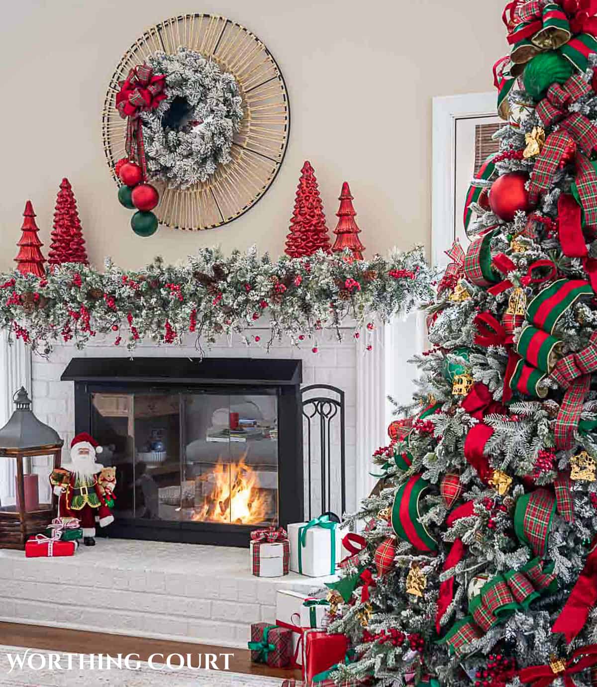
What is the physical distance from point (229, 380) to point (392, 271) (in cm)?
89

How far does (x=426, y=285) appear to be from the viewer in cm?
331

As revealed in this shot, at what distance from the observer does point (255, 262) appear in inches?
130

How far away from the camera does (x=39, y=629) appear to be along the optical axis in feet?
11.7

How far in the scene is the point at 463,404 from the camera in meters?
1.83

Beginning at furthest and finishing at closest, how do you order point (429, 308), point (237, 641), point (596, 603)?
point (237, 641) > point (429, 308) > point (596, 603)

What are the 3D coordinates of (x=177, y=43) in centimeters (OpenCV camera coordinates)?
(-52, -130, 368)

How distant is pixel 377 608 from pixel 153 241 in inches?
90.8

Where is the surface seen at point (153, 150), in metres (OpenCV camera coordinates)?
(-0.62, -0.83, 3.64)

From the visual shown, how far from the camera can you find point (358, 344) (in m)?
3.53

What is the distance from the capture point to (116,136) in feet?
12.5

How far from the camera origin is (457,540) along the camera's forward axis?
1799 mm

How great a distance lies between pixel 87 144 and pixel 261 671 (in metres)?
2.39

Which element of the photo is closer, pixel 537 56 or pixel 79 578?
pixel 537 56

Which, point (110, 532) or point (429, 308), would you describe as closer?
point (429, 308)

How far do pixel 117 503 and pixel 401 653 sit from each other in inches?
94.1

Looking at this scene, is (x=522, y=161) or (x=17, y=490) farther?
(x=17, y=490)

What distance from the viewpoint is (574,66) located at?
5.72ft

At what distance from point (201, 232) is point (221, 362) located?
0.58 meters

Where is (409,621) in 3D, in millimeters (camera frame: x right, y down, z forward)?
(240, 598, 1831)

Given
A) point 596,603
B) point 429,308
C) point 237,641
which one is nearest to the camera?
point 596,603

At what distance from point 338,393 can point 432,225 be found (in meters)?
0.81

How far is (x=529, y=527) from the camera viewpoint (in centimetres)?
171
